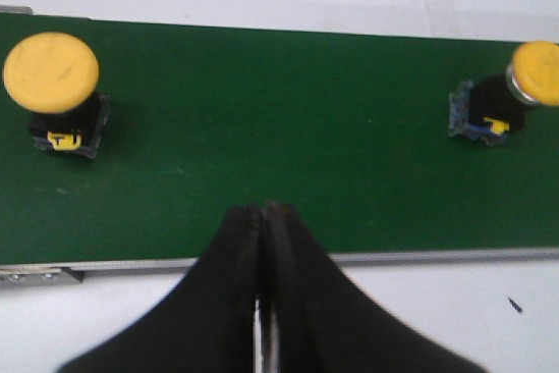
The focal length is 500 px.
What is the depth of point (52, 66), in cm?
22.0
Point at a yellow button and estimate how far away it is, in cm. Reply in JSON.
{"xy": [51, 67], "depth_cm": 22.0}
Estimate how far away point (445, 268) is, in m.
0.362
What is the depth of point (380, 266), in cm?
35.5
